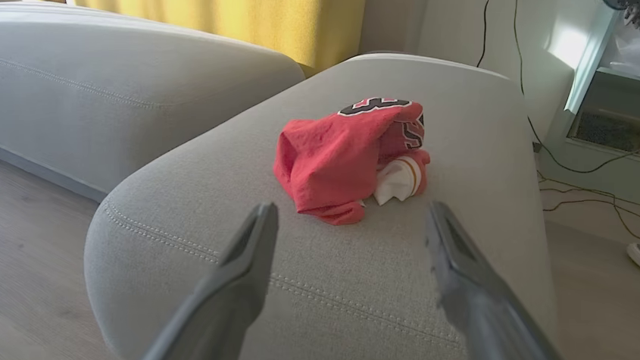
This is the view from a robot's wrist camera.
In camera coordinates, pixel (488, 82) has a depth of 95.9 cm.
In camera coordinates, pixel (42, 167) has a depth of 95.8 cm.
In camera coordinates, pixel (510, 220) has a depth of 43.6 cm.
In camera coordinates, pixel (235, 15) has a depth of 116.3 cm.
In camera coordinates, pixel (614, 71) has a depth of 107.4 cm.
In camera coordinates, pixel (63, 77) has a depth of 79.6 cm.
